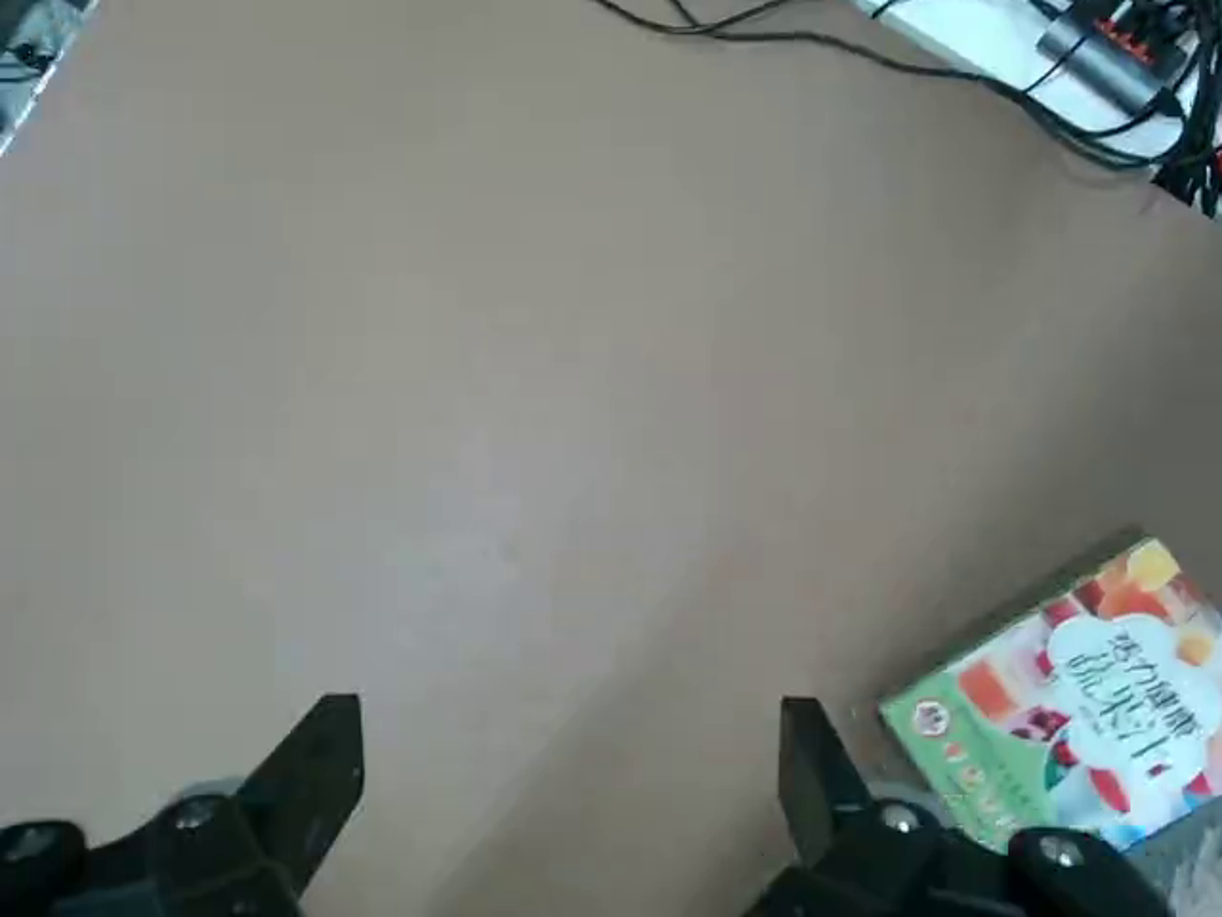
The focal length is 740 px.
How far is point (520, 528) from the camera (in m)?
0.616
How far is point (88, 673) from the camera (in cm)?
66.5
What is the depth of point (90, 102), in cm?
68.9
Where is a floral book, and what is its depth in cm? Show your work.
Position in the image: (1072, 707)
Endpoints: (1014, 615), (1162, 826)
Size in the image = sqrt((1162 - 1014)^2 + (826 - 615)^2) = 258 px
Real size: about 17.8 cm
Depth = focal length * real size / size in the image = 740 * 17.8 / 258 = 51.1 cm
